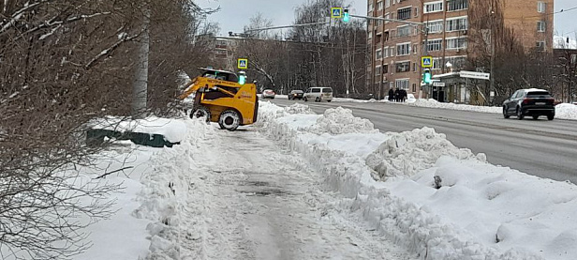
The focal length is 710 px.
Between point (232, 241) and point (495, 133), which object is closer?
point (232, 241)

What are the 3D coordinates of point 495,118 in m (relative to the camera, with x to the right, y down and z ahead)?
(11.07, -0.61, 38.47)

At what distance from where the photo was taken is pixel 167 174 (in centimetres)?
1066

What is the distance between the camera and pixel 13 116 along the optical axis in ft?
20.9

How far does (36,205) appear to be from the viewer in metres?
5.87

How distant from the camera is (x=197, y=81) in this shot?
24663 mm

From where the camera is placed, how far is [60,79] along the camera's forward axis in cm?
920

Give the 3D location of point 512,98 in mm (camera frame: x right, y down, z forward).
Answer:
(12492, -1787, 40153)

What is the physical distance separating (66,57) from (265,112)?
81.0ft

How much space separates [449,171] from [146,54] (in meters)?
6.49

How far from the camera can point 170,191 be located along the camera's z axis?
9.67 meters

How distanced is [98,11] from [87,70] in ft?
4.53

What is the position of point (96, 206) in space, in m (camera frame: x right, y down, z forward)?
(-2.04, 0.81, 7.42)

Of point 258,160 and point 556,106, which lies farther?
point 556,106

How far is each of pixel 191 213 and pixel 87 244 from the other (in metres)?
3.35

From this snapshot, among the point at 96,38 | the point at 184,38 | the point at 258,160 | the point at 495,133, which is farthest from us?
the point at 495,133

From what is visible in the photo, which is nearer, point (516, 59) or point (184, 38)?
point (184, 38)

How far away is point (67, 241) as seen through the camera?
6.23 metres

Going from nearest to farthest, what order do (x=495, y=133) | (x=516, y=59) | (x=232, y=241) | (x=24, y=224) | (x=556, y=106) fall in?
(x=24, y=224) → (x=232, y=241) → (x=495, y=133) → (x=556, y=106) → (x=516, y=59)

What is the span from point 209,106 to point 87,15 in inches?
697

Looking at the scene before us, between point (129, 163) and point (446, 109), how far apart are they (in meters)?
45.4

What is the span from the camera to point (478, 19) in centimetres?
7207

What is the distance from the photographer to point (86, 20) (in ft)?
29.5
